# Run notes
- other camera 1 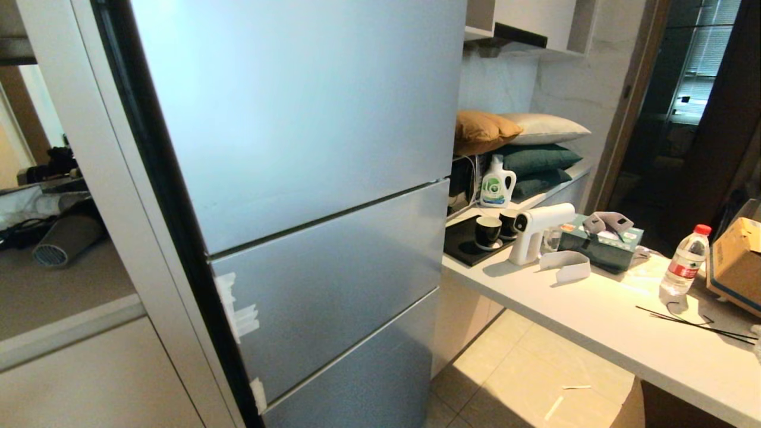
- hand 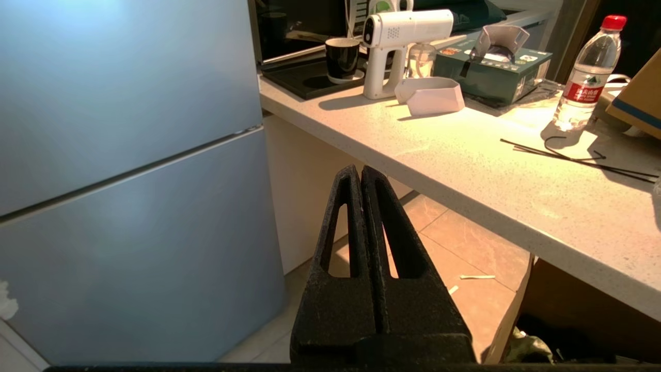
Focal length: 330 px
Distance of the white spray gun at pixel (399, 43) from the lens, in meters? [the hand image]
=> roughly 0.775 metres
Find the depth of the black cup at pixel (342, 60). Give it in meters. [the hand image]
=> roughly 0.885 metres
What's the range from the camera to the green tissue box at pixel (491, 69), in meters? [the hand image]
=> roughly 0.775 metres
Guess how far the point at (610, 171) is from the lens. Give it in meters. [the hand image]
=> roughly 0.586 metres
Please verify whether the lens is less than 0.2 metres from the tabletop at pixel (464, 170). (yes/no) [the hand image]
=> no
